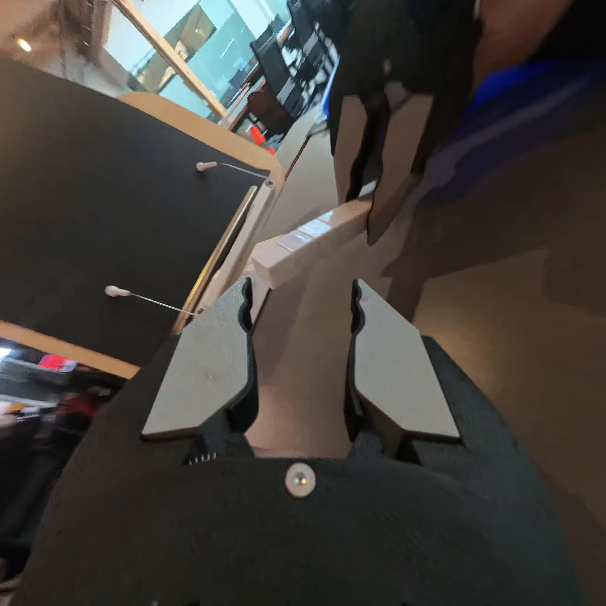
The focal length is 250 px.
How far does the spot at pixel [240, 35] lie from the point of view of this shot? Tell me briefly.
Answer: About 4885 millimetres.
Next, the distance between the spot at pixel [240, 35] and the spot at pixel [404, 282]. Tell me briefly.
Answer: Somewhere around 7040 millimetres.
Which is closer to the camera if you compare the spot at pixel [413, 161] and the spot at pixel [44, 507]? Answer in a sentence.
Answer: The spot at pixel [413, 161] is nearer.
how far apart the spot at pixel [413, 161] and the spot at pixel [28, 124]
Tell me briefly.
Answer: Best guess: 415 millimetres.
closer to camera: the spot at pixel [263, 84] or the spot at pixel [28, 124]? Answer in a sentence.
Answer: That's the spot at pixel [28, 124].
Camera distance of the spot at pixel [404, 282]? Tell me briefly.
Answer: 227 millimetres.
